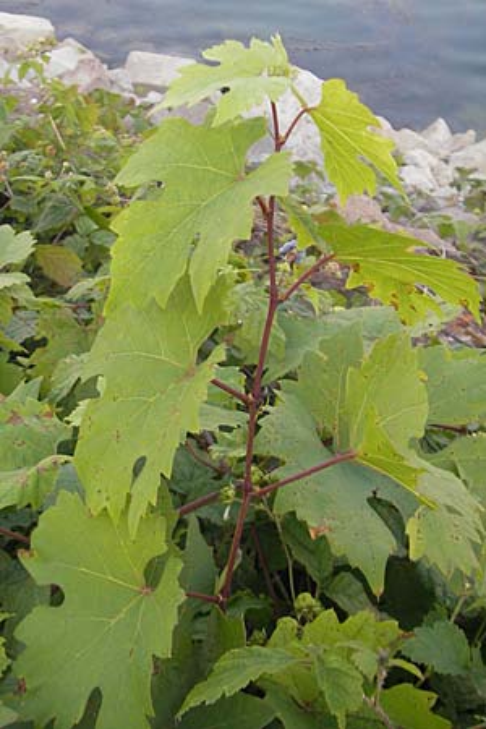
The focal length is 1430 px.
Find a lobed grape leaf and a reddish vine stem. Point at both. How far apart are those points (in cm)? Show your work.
Lobed grape leaf: at (146, 394), depth: about 120.1 cm
Reddish vine stem: at (258, 384), depth: about 123.5 cm
Gap in the image plane: about 9.5 cm
Depth gap = 123.5 - 120.1 = 3.4 cm
Straight-line distance = sqrt(gap in the image plane^2 + depth gap^2) = sqrt(9.5^2 + 3.4^2) = 10.1 cm
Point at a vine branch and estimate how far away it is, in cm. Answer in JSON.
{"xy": [305, 473], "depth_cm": 124.1}
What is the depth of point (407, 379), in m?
1.236
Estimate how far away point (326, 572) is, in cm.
140.3
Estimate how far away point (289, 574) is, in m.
1.520
